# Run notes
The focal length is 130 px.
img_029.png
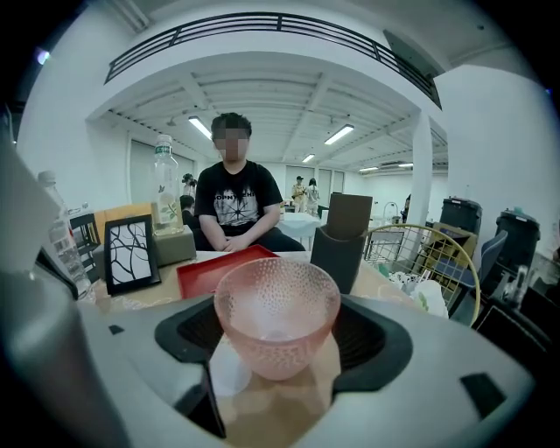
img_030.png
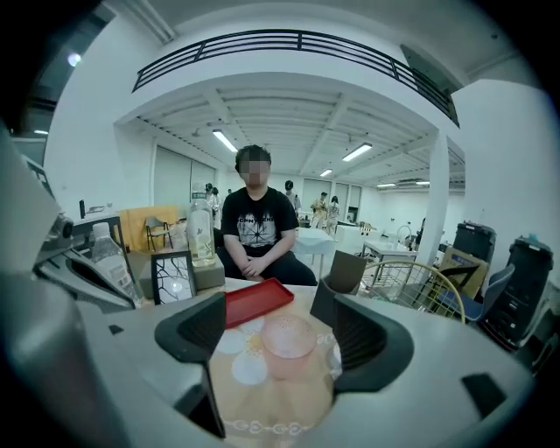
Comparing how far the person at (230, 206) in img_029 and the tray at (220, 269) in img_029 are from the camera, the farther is the person.
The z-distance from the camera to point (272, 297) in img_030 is 13.5 inches.
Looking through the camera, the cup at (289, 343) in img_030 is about 8.3 inches away.
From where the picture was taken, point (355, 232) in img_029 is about 8.3 inches away.
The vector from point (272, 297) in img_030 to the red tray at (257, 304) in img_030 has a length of 1.9 inches.
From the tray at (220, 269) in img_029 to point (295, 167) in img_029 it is 199.1 inches.
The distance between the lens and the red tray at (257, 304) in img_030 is 12.4 inches.
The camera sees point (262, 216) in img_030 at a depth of 31.0 inches.
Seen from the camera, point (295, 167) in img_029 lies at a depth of 184.7 inches.
